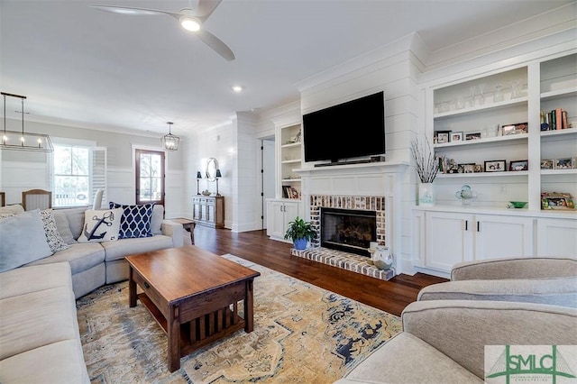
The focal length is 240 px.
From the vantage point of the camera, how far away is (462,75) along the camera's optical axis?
2908 mm

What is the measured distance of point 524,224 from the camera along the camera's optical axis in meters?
2.43

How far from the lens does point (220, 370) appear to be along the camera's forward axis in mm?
1486

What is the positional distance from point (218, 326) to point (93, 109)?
601 centimetres

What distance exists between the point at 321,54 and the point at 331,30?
525 mm

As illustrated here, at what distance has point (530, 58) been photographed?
252 cm

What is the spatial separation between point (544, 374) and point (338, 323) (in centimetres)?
143

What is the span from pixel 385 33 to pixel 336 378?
3393mm

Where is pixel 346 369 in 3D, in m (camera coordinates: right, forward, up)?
(0.36, 1.48, -1.08)

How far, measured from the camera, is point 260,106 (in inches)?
213

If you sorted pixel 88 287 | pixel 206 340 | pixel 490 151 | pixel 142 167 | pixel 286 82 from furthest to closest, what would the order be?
pixel 142 167
pixel 286 82
pixel 490 151
pixel 88 287
pixel 206 340

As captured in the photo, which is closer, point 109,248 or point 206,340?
point 206,340

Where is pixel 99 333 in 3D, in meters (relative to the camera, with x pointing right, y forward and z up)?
(-1.44, 1.85, -1.08)

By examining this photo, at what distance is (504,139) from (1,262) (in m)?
4.88

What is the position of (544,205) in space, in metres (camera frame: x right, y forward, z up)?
(2.66, 2.53, -0.15)

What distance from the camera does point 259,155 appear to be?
250 inches

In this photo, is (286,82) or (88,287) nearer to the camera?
(88,287)

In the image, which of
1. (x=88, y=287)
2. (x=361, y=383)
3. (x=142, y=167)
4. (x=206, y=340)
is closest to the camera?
(x=361, y=383)

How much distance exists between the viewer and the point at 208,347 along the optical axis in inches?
67.3

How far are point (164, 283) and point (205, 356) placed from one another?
558 millimetres

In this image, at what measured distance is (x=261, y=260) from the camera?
366 centimetres

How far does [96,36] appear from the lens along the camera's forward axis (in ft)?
9.29
